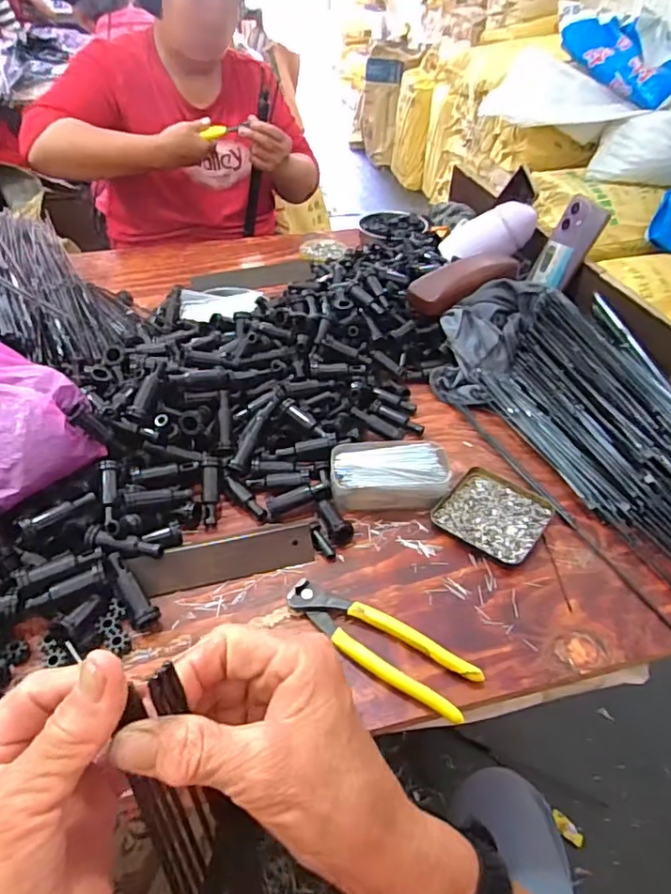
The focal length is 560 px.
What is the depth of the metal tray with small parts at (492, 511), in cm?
56.2
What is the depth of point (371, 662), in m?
0.452
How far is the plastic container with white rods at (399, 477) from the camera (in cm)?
58.2
